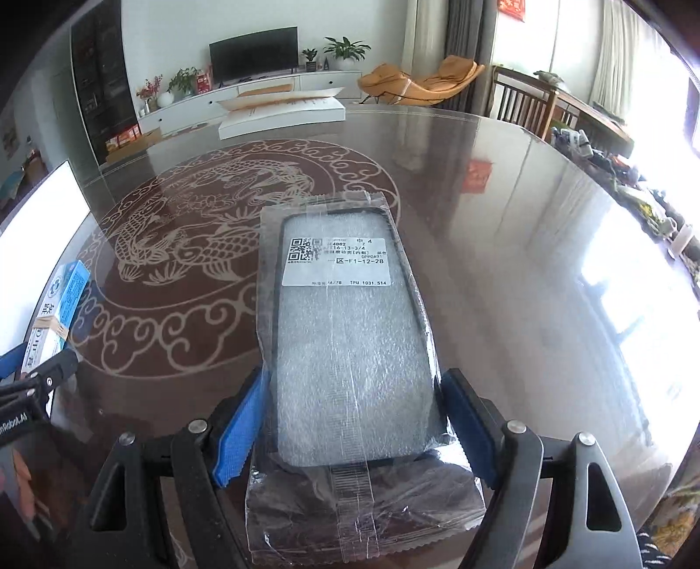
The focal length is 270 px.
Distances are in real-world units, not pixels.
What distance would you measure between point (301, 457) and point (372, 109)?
0.56 meters

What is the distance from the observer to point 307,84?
6.437 feet

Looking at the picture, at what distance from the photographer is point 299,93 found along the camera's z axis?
372 mm

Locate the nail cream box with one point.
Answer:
(61, 302)

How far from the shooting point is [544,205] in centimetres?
24.2

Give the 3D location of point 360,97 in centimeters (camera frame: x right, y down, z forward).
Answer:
(6.0, -206.5, 216.6)

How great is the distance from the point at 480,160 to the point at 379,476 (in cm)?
36.8

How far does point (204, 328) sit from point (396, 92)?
6.572ft

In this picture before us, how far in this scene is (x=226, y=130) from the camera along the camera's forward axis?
331 millimetres

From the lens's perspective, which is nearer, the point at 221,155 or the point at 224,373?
the point at 224,373

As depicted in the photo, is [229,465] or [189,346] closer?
[229,465]

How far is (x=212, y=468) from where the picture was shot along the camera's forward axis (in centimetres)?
5.3

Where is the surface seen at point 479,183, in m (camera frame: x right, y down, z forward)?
(0.137, -0.130, 0.254)

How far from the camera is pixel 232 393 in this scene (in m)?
0.12

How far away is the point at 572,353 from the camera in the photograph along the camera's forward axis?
13.2 cm

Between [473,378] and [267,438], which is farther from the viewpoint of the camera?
[473,378]

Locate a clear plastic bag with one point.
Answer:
(346, 324)

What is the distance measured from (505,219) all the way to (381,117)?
31.5 cm

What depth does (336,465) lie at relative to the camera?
0.09 m
